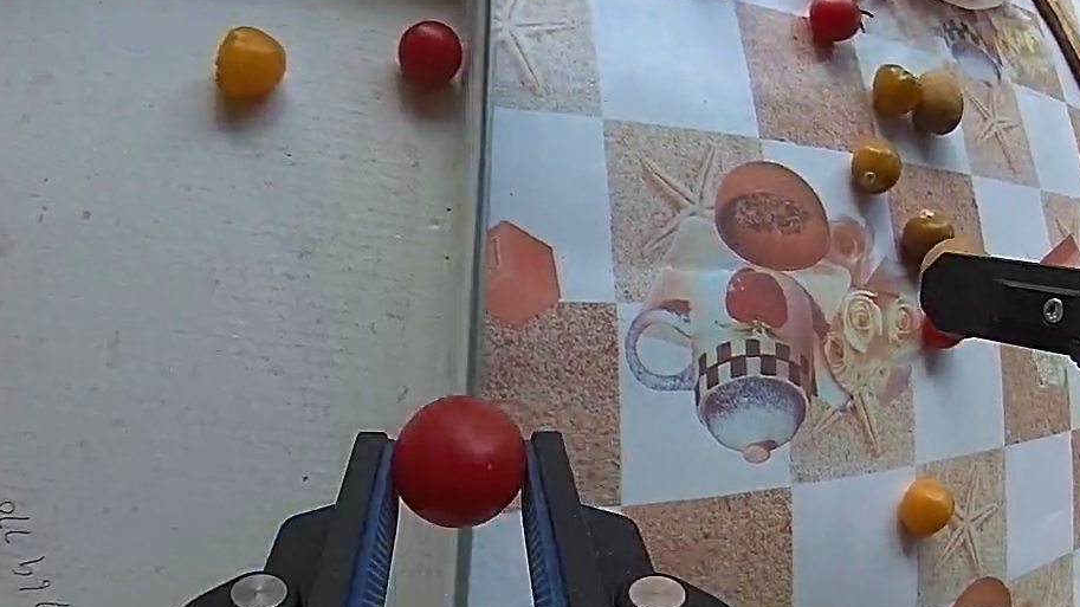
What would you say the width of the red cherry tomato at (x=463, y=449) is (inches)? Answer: Approximately 0.8in.
